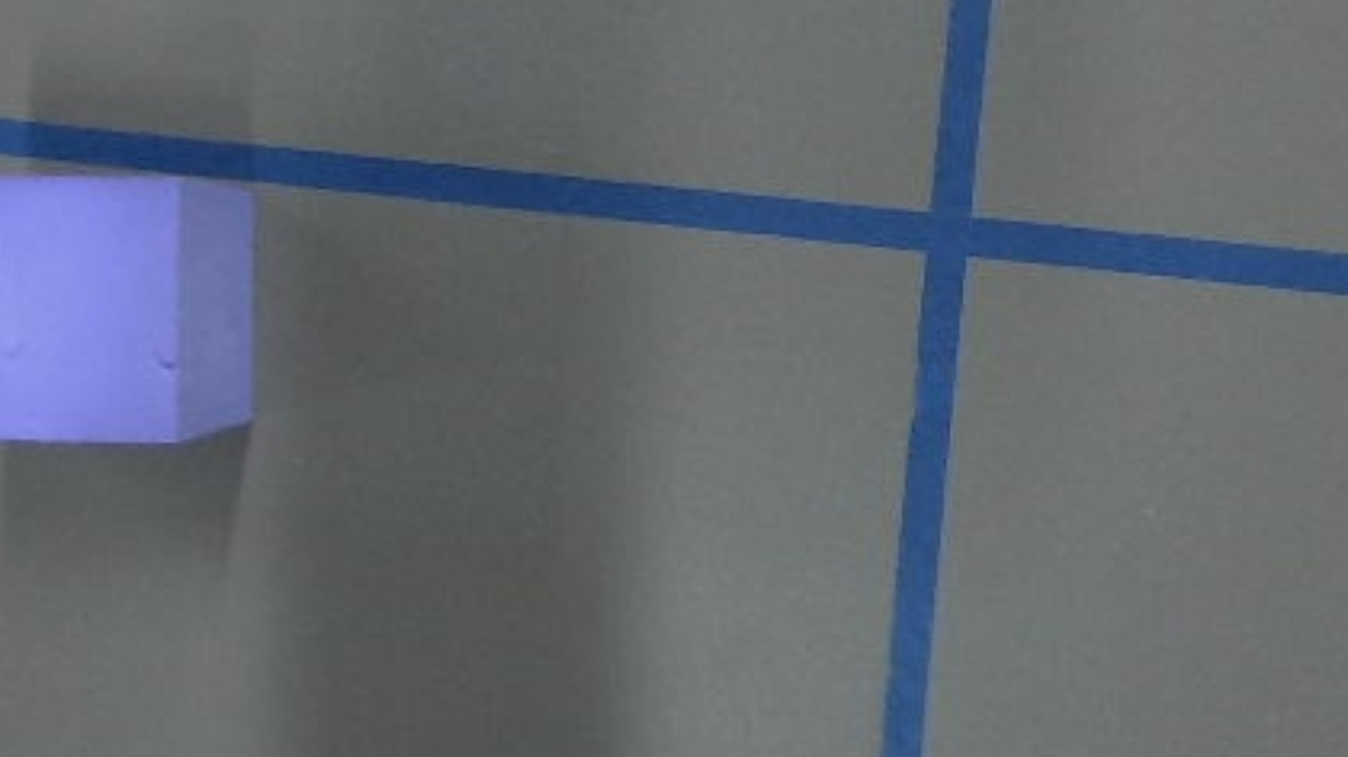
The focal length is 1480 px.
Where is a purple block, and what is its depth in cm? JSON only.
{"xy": [88, 296], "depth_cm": 35.2}
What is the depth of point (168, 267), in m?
0.350
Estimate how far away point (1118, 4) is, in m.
0.385
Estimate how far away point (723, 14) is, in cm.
39.8
